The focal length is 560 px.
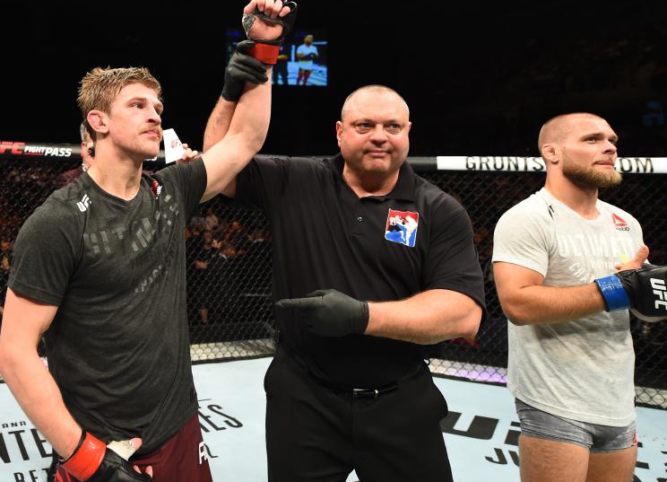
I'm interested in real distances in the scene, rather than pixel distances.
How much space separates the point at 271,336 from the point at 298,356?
3.32 m

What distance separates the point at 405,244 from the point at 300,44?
928 cm

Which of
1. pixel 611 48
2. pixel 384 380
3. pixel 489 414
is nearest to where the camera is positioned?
pixel 384 380

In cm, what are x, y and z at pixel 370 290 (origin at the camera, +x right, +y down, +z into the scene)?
(11, 14, 161)

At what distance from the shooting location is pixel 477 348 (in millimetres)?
4494

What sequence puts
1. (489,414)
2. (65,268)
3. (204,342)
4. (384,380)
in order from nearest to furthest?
(65,268) → (384,380) → (489,414) → (204,342)

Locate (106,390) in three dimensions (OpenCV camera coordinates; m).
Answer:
(-0.56, 0.37, 1.36)

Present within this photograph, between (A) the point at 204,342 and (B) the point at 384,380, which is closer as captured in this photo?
(B) the point at 384,380

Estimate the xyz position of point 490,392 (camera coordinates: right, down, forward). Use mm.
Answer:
(1008, 971, 3613)

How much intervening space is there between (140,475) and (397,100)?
1188 millimetres

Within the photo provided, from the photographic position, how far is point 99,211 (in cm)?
139

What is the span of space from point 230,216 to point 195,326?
264 centimetres

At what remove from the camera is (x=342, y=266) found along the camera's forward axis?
163 cm

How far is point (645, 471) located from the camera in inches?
104

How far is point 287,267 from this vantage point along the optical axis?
170 cm

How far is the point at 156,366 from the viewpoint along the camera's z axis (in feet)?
4.72

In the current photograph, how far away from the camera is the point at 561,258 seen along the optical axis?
1.86 m

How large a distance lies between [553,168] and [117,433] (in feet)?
5.30

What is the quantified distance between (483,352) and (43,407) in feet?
12.9

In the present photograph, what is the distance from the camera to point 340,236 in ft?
5.41

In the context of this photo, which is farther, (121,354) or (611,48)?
(611,48)

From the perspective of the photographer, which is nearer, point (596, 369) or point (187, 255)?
point (596, 369)

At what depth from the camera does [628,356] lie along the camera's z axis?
6.06ft
